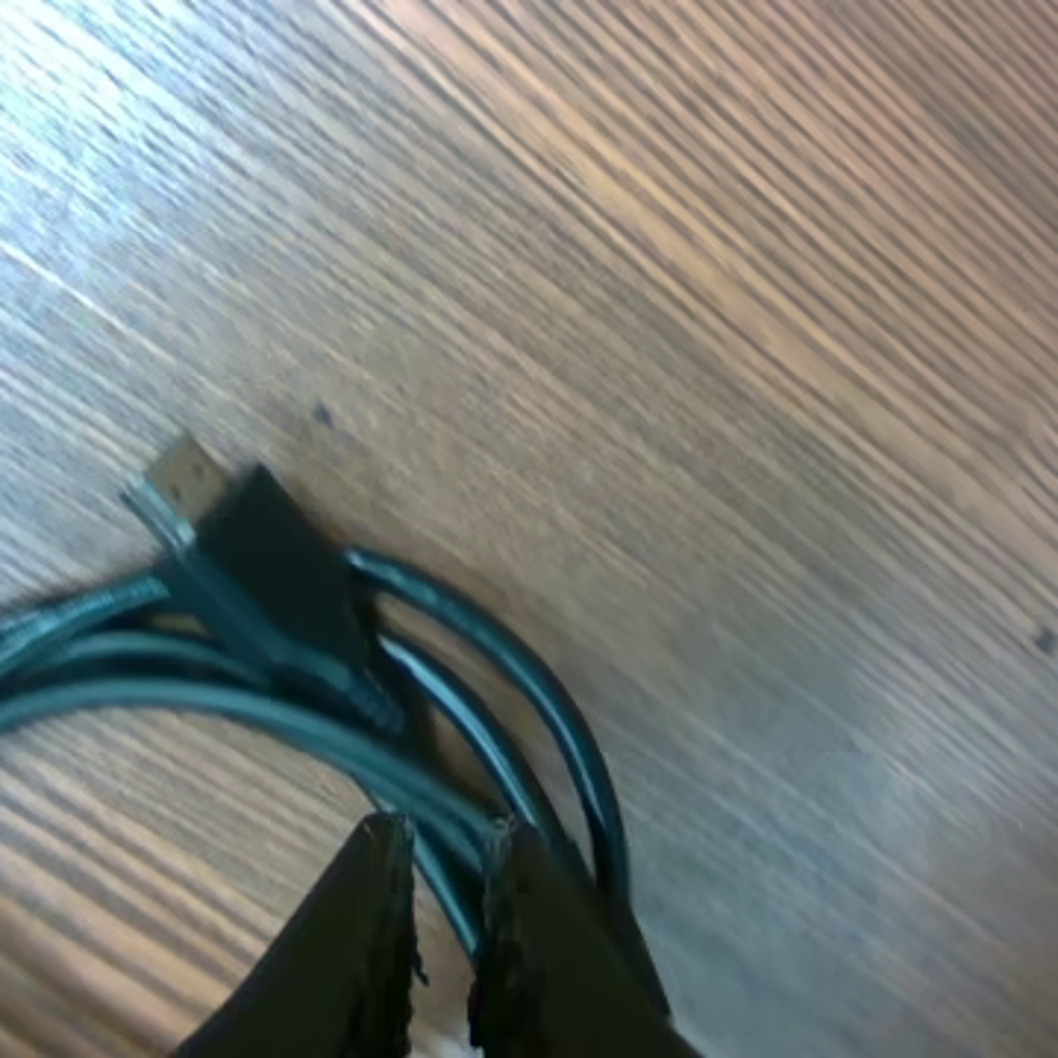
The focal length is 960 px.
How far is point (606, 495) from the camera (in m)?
0.154
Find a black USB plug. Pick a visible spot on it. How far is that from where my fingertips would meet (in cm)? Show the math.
Where the fingertips would meet: pixel (450, 869), depth: about 9.5 cm
Black USB plug: pixel (254, 568), depth: about 14.0 cm
Ahead = object depth - fingertip depth = 14.0 - 9.5 = 4.5 cm
Right of the fingertips: about -2.9 cm
Down from the fingertips: about -2.8 cm
Straight-line distance = sqrt(ahead^2 + right^2 + down^2) = sqrt(4.5^2 + (-2.9)^2 + (-2.8)^2) = 6.0 cm
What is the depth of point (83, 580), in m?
0.148
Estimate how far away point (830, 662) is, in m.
0.162
